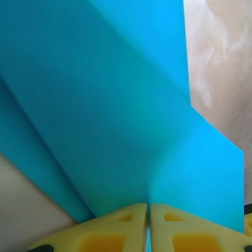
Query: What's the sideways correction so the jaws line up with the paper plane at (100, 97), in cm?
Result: 1.2 cm to the left
